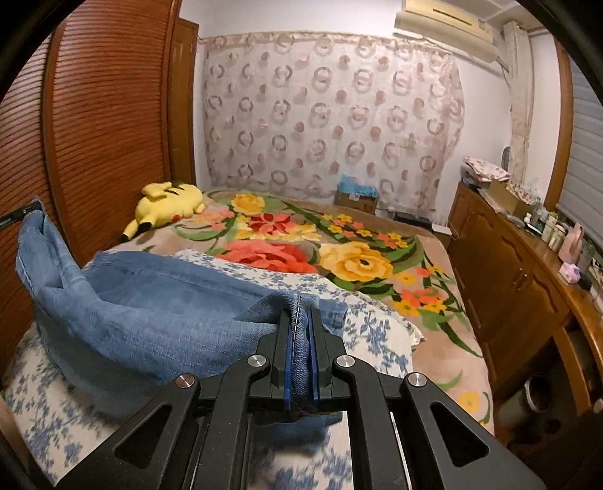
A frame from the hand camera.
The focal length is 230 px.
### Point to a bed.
433,339

